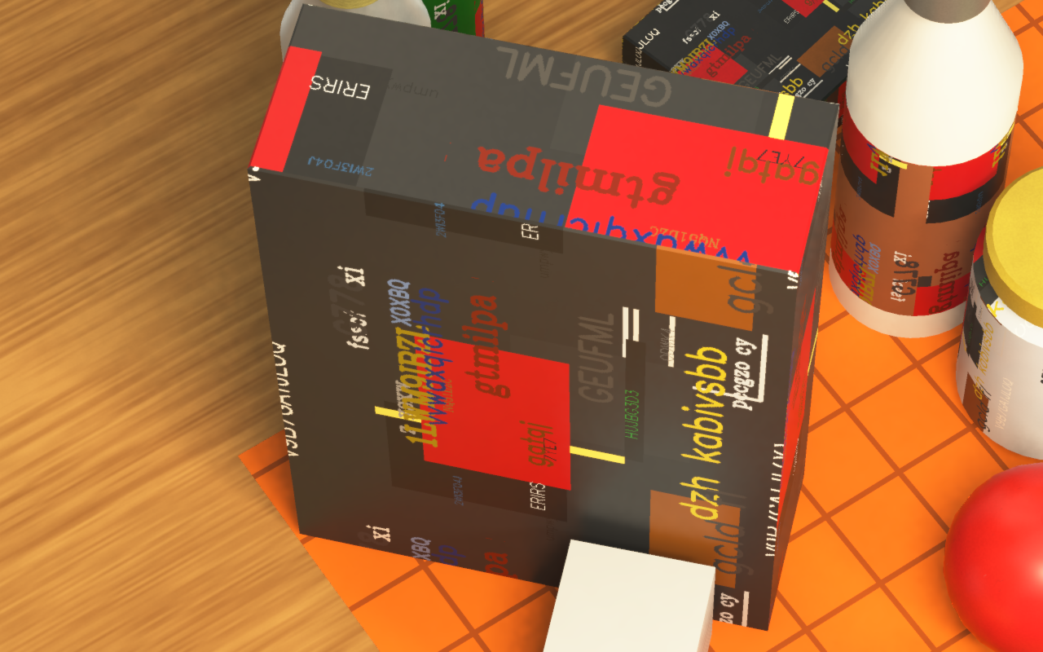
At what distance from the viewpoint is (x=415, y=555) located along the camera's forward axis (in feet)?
4.230

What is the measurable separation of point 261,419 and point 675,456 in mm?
194

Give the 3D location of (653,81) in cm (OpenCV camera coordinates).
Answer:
(3.9, -7.2, 111.6)

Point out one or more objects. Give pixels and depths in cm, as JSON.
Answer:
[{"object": "box", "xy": [540, 301], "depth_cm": 112.7}]

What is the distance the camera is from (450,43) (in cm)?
112.4

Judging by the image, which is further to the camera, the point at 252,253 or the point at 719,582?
the point at 252,253

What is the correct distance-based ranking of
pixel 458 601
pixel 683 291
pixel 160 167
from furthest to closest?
pixel 160 167, pixel 458 601, pixel 683 291

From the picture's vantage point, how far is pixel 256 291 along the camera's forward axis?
4.426 feet

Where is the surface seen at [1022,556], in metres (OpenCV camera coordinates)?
(0.162, 0.075, 1.221)

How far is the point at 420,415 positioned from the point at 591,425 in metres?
0.058

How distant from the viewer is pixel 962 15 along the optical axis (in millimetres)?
1193

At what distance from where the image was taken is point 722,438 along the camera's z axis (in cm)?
117.1

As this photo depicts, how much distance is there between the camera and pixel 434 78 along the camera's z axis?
3.667ft

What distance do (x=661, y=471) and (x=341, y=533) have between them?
0.142 m

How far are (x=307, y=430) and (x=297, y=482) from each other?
0.038 meters

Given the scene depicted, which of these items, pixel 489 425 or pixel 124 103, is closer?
pixel 489 425

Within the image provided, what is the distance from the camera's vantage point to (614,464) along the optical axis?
1201mm

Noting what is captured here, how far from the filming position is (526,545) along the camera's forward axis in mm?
1263
